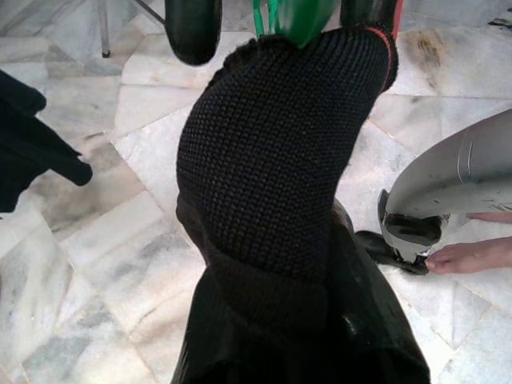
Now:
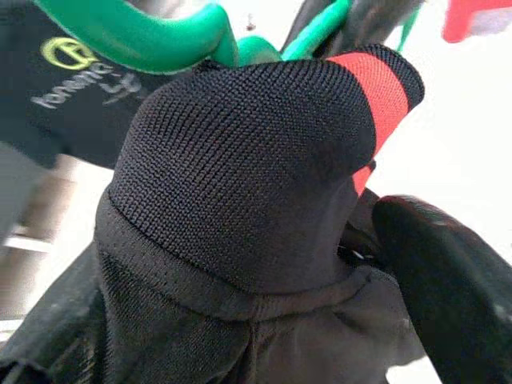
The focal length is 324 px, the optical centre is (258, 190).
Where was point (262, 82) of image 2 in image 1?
moved
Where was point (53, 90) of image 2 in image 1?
out of view
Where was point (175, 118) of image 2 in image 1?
moved
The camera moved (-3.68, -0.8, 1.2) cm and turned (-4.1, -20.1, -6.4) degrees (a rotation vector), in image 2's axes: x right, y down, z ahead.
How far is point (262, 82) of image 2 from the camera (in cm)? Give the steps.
Match in image 1: it moved, so can't triangulate
Depth: about 6.0 cm
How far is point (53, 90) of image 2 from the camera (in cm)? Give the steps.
Match in image 1: out of view, so can't triangulate
Depth: about 55.4 cm
